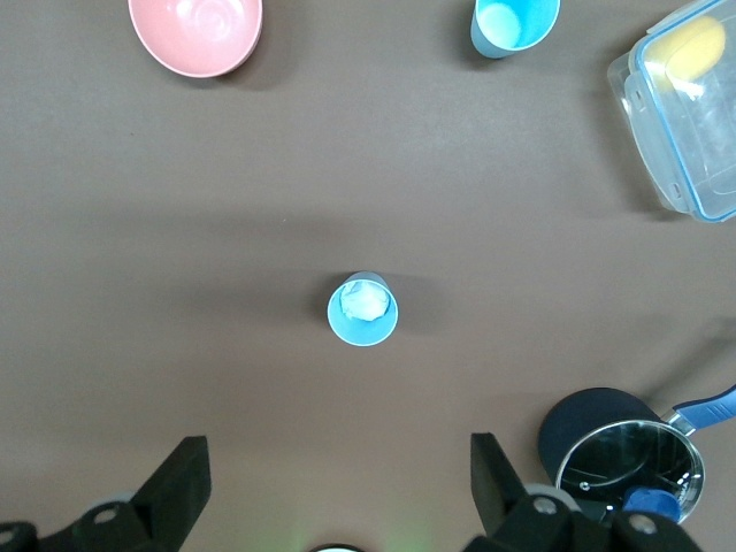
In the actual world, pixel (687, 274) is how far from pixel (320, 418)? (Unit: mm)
Straight line: 503 mm.
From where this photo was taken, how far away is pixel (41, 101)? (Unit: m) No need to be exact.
Roughly 0.51 m from the viewpoint.
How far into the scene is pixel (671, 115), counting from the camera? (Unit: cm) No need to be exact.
Its depth is about 44 cm.
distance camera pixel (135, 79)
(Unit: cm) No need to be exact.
About 50 cm from the camera.
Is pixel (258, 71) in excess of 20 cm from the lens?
Yes.
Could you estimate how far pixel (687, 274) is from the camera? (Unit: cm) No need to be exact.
54 cm, roughly.
